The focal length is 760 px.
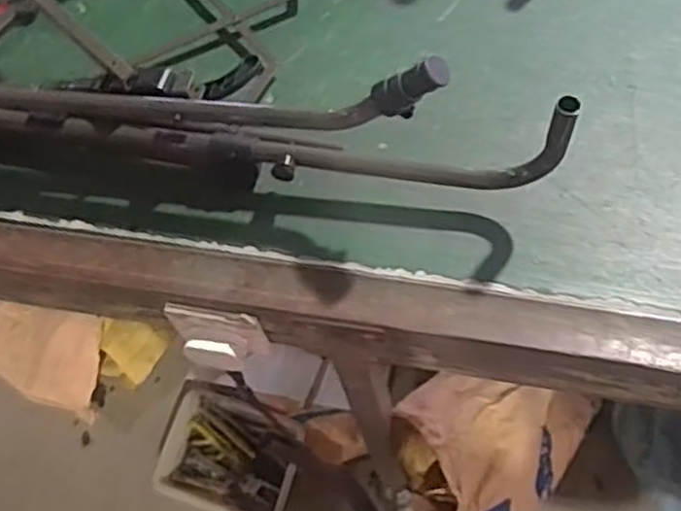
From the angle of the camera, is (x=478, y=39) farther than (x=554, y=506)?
No

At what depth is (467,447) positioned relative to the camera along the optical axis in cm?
101.0

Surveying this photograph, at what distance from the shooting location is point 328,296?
668 mm

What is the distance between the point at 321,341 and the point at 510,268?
18.0 cm

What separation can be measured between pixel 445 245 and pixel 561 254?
0.10 meters

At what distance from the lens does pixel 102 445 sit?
1.47 meters

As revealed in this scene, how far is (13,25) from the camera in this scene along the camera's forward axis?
0.86m

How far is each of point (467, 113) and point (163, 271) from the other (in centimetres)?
33.4

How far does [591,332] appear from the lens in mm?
621

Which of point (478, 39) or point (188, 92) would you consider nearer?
point (188, 92)

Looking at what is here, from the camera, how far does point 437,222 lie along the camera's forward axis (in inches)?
27.64

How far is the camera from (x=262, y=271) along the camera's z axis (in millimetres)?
688

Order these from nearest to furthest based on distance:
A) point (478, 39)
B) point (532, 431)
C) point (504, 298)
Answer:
point (504, 298) < point (478, 39) < point (532, 431)

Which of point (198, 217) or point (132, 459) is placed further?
point (132, 459)

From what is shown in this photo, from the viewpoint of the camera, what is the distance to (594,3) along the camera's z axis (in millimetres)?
794

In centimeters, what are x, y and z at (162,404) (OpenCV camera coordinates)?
(-32.8, 27.0, 148.0)

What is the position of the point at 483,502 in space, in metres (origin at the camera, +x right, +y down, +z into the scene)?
(0.185, 0.312, 1.020)

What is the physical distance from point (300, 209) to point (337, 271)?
0.08 m

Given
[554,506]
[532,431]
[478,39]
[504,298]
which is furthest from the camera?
[554,506]

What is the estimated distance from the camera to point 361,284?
26.57 inches

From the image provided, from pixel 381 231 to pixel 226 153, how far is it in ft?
0.52

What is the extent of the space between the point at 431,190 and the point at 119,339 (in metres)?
0.84

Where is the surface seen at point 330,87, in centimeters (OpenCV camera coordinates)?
(-0.9, -17.8, 78.7)
